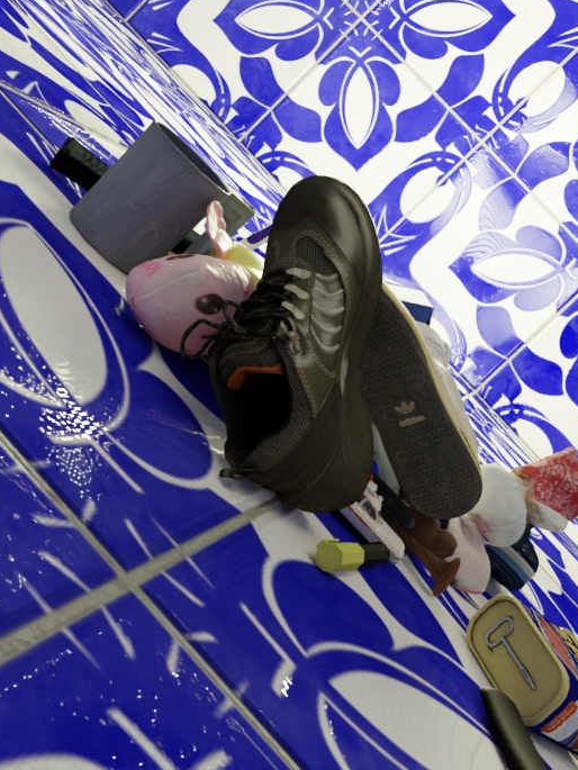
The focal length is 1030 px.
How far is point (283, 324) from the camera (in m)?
0.64
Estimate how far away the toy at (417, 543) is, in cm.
86.2
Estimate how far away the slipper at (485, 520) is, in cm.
112.6
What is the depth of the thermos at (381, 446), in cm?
99.5
